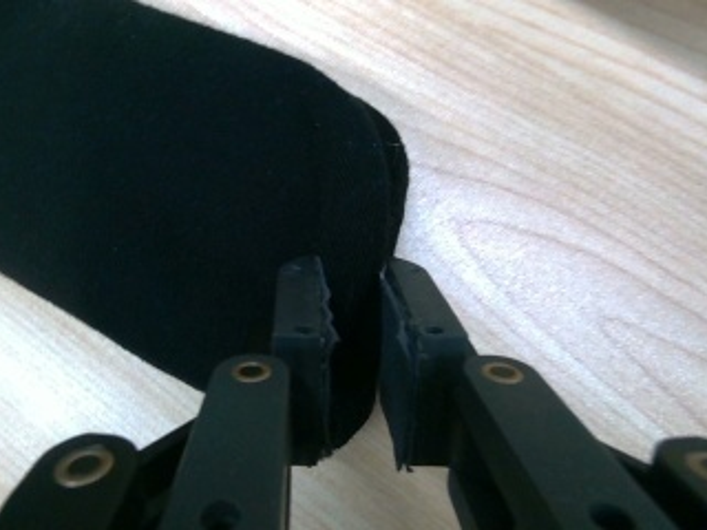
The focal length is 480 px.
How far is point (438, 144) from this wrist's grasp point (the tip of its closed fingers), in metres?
0.045

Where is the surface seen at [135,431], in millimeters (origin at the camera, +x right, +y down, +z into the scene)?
(-56, 43, 119)

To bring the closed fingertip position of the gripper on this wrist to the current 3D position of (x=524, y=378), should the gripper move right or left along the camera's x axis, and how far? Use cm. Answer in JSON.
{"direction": "right", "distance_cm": 2.6}

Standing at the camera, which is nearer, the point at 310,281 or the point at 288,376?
the point at 288,376

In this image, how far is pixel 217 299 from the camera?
108 mm

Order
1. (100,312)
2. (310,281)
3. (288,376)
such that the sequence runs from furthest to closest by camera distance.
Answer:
(100,312) > (310,281) > (288,376)

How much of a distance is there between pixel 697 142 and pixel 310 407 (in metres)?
0.112

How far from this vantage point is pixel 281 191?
10.7 centimetres

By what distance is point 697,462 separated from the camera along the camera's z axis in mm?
57

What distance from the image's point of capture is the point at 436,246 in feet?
0.399

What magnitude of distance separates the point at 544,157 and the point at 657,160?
0.084ft

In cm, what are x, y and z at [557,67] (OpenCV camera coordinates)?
(5.0, -4.9, 12.4)

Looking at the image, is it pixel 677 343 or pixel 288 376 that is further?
pixel 677 343

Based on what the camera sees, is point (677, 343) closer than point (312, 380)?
No

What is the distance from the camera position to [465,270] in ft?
0.396

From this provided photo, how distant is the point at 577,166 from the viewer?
0.399 feet

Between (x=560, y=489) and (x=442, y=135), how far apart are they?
0.301 ft

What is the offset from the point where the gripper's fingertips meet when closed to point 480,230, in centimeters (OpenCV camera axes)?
(3.3, -1.5, 0.9)

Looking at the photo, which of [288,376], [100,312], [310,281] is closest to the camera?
[288,376]

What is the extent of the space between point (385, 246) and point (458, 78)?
5.4 cm

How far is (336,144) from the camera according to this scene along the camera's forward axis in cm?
10.3

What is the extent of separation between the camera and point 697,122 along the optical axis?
0.121 m

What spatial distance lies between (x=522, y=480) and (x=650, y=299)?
3.35 inches

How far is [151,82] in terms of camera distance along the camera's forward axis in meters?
0.112

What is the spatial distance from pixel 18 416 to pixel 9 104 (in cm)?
8.2

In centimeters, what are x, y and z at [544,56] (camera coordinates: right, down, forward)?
(4.7, -5.2, 12.4)

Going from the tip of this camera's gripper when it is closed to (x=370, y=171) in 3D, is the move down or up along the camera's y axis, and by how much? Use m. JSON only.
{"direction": "up", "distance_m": 0.026}
